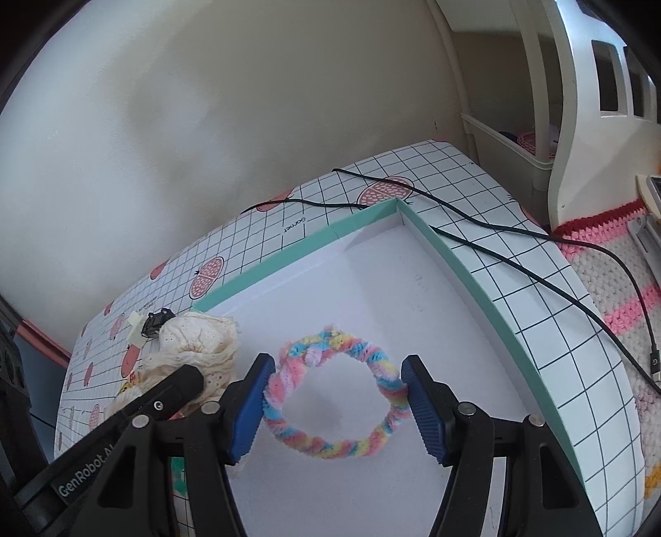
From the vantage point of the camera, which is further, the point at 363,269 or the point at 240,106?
the point at 240,106

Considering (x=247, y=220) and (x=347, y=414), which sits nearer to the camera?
(x=347, y=414)

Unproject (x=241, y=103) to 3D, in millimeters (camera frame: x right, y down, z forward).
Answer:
(-153, -305, 307)

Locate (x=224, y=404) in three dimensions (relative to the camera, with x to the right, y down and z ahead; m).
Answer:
(-0.039, 0.040, 0.078)

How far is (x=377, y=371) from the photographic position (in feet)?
0.339

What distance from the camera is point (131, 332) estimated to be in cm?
28.4

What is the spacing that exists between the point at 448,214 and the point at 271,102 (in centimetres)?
32.7

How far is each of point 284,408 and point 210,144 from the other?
43.0cm

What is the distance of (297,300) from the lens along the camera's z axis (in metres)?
0.224

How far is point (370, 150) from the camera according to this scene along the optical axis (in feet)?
1.302

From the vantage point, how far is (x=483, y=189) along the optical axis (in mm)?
217

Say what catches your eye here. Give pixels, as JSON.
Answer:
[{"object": "black cable", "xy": [510, 262]}, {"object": "pastel fuzzy ring", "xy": [374, 364]}]

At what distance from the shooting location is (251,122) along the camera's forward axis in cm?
33.7

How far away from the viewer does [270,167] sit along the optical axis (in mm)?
407

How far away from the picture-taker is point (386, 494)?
109mm

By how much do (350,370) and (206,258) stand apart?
0.302 metres

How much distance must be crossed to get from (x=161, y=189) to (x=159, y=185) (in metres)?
0.011

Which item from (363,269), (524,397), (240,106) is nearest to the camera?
(524,397)
